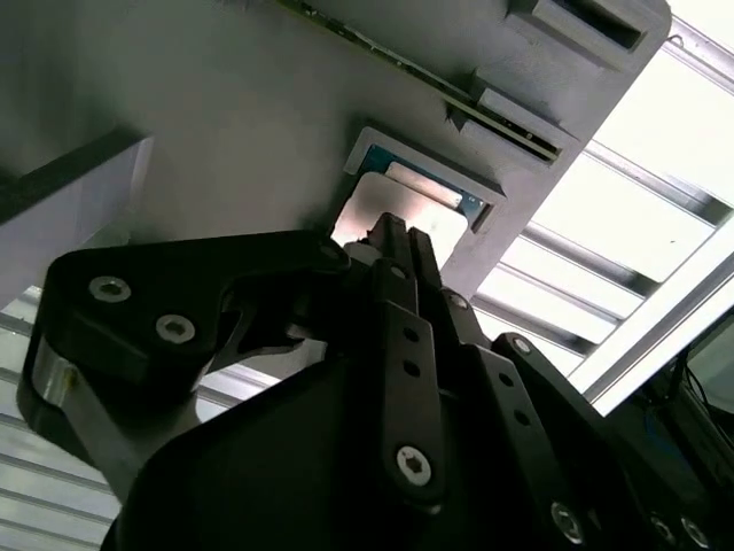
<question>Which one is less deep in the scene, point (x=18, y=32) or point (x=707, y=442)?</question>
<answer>point (x=18, y=32)</answer>
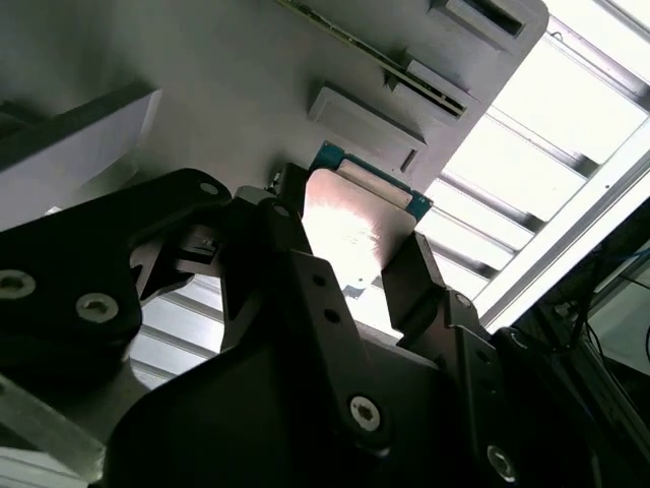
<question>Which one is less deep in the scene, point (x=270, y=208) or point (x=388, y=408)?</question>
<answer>point (x=388, y=408)</answer>
